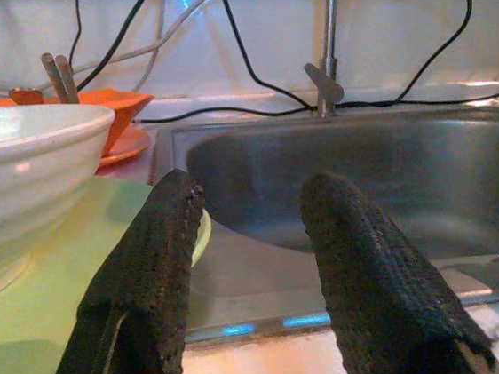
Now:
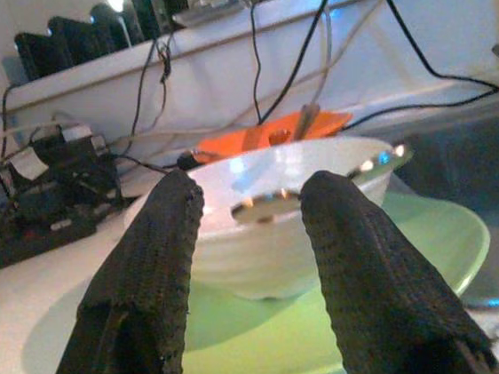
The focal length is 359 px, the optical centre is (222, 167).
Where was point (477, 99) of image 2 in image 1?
[291, 113]
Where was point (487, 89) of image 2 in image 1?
[300, 105]
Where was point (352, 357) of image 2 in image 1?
on the gripper
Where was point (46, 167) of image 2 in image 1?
out of view
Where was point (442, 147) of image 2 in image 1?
[253, 152]
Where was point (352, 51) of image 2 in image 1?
[186, 39]
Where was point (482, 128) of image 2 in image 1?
[288, 139]
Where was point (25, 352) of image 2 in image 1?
out of view
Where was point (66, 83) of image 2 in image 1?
out of view
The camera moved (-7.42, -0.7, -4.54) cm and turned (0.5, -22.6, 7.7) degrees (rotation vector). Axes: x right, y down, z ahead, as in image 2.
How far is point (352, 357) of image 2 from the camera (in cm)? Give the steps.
In image 1: it moves with the camera, so can't triangulate
Depth by eye ≈ 6.7 cm
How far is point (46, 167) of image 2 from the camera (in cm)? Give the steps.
In image 1: out of view, so can't triangulate
Depth by eye ≈ 59.6 cm
